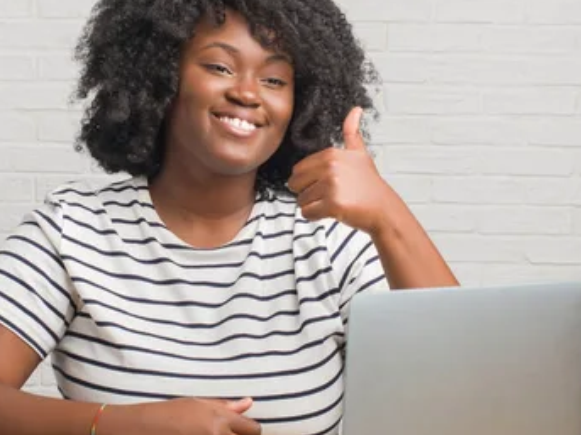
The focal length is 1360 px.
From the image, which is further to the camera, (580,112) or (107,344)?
(580,112)

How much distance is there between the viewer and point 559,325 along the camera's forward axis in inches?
52.8

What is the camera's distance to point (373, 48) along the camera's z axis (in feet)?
10.5

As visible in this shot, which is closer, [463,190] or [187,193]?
[187,193]

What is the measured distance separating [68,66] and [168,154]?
1147 mm

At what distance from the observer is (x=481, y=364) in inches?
50.1

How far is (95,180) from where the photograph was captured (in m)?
3.07

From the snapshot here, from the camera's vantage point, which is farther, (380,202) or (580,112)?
(580,112)

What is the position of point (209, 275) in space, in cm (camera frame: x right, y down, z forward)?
(-11, 8, 191)

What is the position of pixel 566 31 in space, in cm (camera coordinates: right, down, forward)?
(66, -44, 325)

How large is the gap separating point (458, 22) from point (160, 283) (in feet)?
5.12

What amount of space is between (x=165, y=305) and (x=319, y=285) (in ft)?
0.72

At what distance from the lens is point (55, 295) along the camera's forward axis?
1.82m

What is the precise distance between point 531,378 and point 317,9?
2.93ft

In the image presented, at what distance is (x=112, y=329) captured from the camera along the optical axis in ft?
5.96

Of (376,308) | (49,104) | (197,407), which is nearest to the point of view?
(376,308)

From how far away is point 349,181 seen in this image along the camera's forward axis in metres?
1.71

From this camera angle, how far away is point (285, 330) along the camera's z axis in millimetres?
1871

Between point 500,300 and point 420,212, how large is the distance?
1942mm

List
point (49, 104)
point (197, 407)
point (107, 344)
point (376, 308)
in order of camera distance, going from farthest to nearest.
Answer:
point (49, 104) → point (107, 344) → point (197, 407) → point (376, 308)

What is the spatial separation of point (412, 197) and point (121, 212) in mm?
1383

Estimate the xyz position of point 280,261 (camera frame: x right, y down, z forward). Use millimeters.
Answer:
(-15, 63, 1937)

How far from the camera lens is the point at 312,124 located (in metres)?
2.08
